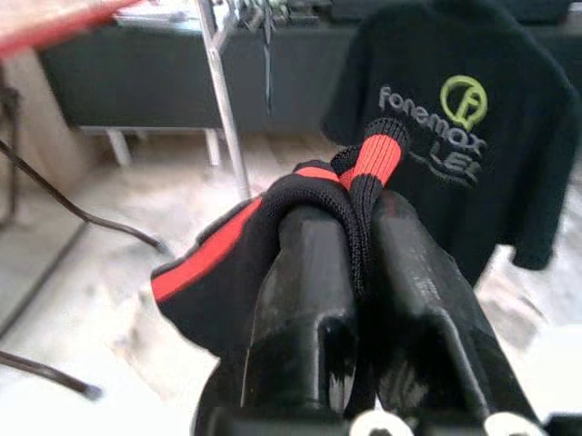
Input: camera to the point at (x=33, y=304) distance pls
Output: 100.7 centimeters.
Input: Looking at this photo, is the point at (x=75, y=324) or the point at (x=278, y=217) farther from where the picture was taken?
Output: The point at (x=75, y=324).
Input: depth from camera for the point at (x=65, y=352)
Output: 89.5 centimeters.
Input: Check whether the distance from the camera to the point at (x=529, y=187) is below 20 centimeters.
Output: No.
